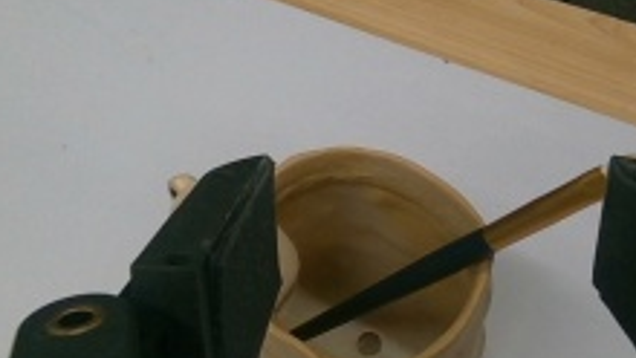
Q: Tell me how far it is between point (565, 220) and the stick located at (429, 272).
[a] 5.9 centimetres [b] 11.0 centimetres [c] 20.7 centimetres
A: [b] 11.0 centimetres
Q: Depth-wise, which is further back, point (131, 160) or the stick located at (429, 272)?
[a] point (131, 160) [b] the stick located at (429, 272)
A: [a] point (131, 160)
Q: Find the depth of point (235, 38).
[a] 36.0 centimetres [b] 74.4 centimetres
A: [a] 36.0 centimetres
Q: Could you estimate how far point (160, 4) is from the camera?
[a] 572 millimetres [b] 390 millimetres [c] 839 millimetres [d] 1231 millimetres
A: [b] 390 millimetres
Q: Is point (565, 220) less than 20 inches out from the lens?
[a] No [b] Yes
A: [b] Yes
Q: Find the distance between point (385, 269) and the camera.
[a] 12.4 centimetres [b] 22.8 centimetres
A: [b] 22.8 centimetres
